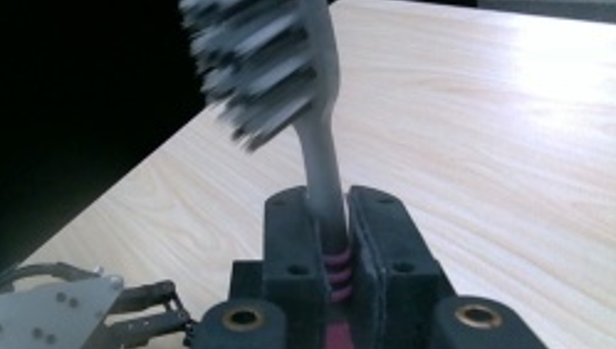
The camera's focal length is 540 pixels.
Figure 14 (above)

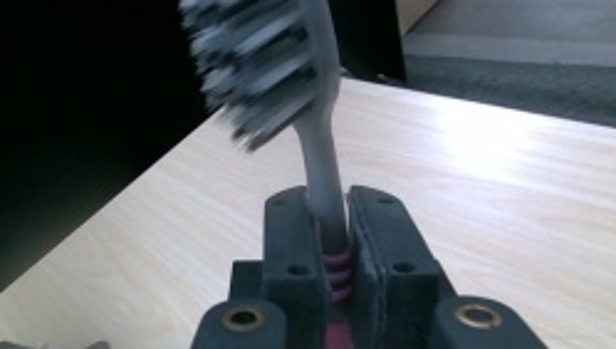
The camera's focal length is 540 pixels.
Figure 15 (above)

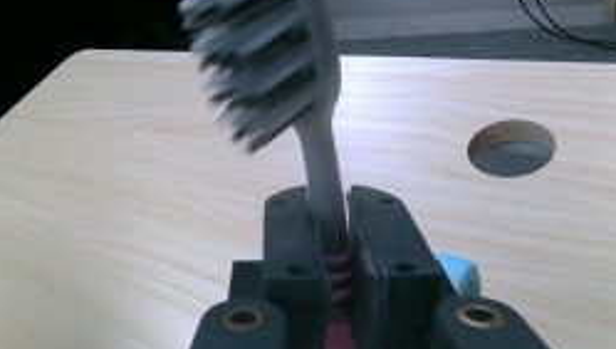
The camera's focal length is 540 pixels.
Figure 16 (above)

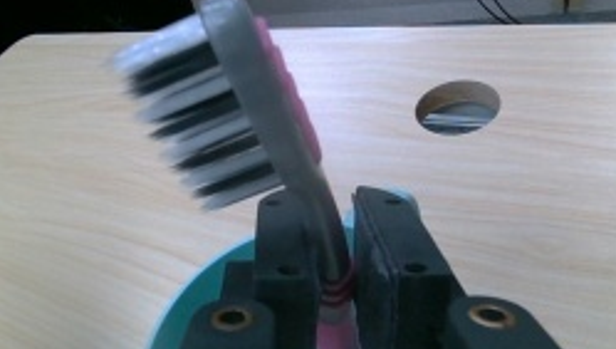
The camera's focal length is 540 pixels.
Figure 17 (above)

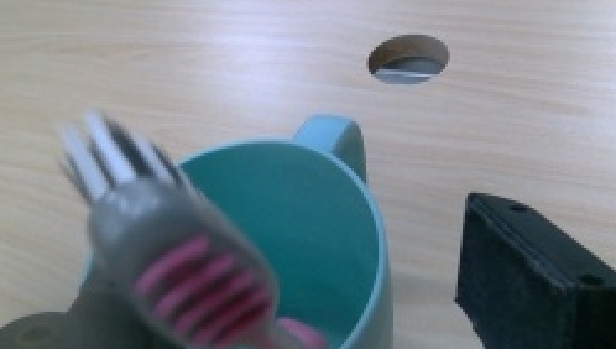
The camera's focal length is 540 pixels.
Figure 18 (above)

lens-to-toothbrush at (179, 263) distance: 2.7 inches
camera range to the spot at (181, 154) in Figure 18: 13.0 inches
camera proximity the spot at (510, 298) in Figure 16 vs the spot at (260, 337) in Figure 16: The spot at (260, 337) in Figure 16
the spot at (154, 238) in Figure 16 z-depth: 15.0 inches
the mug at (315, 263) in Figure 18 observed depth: 8.0 inches
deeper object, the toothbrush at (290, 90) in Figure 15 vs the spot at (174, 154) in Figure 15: The spot at (174, 154) in Figure 15
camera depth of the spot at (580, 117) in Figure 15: 57.7 inches
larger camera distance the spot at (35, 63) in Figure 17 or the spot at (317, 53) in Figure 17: The spot at (35, 63) in Figure 17
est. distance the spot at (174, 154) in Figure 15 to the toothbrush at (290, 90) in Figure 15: 24.0 inches
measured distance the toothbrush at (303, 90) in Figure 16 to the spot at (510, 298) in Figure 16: 8.7 inches
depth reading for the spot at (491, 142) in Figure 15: 19.1 inches
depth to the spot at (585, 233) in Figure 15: 15.1 inches
